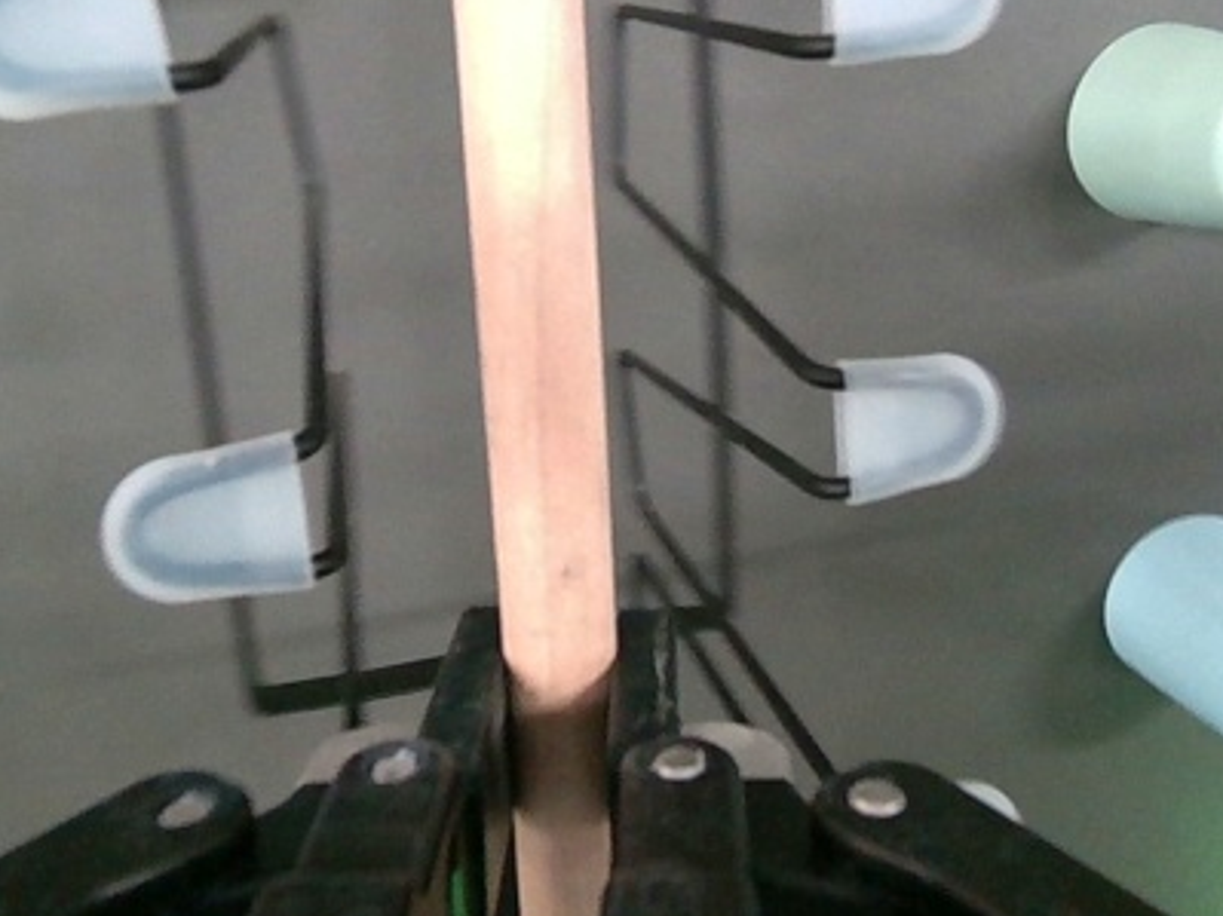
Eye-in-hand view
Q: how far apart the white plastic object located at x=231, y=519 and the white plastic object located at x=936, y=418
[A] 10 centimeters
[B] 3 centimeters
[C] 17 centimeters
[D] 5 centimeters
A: A
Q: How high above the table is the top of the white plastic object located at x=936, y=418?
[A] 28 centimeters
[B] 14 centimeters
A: A
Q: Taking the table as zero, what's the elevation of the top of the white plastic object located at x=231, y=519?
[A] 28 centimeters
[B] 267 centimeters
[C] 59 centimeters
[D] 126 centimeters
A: A
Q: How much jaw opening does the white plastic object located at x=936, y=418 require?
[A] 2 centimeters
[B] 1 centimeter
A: A
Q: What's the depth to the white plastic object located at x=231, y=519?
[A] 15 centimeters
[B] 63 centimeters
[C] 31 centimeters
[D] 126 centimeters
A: A
